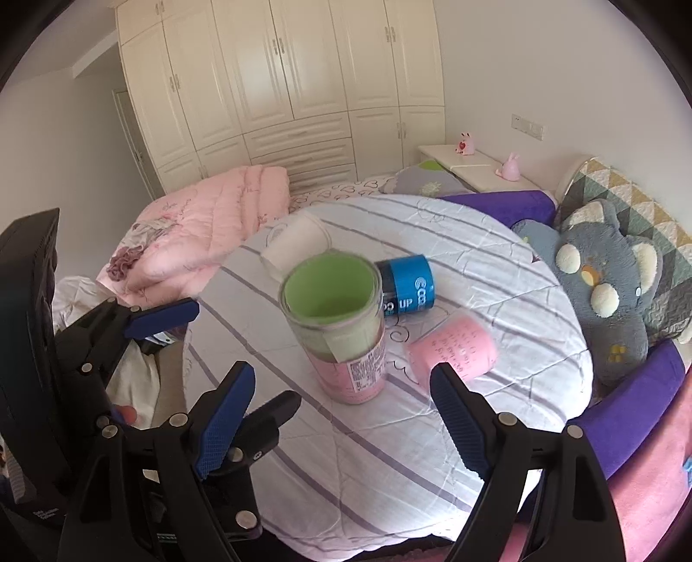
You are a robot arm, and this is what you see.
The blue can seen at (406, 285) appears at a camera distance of two hundred seventy-three millimetres.
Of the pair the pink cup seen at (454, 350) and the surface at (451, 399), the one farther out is the pink cup seen at (454, 350).
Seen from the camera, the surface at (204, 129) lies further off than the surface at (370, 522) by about one thousand three hundred fifty-three millimetres.
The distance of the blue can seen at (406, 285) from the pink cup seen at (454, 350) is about ninety millimetres.
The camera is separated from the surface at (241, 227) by nine hundred thirty-four millimetres.
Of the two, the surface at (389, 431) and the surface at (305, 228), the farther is the surface at (305, 228).
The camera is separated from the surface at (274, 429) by one hundred four millimetres.
